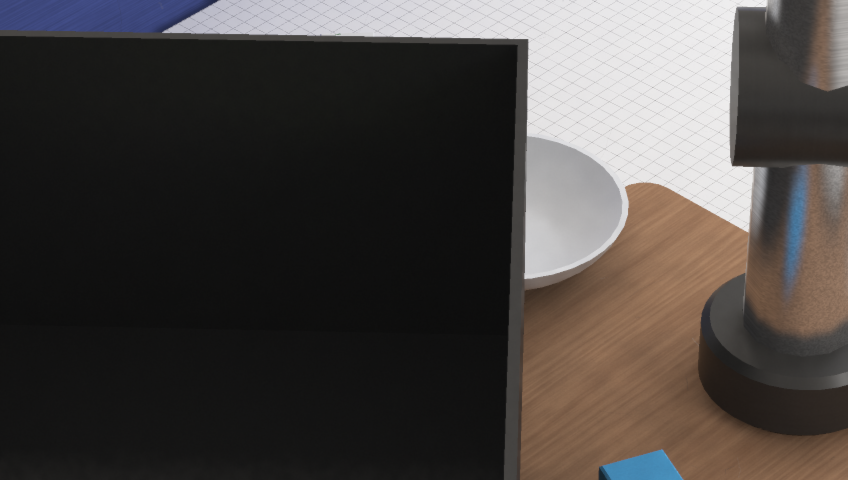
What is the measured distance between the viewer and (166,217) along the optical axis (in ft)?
4.485

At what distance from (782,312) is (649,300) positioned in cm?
11.4

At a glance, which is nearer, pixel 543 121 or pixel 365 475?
pixel 365 475

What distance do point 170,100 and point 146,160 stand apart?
0.036 meters

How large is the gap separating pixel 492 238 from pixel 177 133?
0.508 feet

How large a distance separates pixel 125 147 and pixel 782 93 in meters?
0.306

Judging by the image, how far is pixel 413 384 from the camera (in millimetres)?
1373

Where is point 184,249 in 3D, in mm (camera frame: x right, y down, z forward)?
(-113, 4, 1378)

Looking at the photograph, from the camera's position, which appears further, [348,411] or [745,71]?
[348,411]

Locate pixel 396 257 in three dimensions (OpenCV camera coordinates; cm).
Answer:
(-1.3, 0.8, 137.5)

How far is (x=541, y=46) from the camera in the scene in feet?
5.259

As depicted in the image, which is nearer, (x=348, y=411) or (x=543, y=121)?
(x=348, y=411)

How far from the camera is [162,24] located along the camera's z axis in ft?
5.310

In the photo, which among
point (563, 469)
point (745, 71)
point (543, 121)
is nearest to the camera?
point (745, 71)

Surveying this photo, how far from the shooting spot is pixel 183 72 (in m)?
1.316

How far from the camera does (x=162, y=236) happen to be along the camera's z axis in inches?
54.09

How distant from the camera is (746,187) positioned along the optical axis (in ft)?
4.918

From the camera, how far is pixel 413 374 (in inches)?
54.30

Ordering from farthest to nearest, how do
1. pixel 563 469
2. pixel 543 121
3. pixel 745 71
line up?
pixel 543 121 → pixel 563 469 → pixel 745 71

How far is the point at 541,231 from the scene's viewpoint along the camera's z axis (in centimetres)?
146.4

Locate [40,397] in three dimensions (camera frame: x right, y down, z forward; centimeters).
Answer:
(-17.9, 7.4, 136.8)

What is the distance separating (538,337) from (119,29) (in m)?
0.332

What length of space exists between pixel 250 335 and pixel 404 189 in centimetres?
11.4
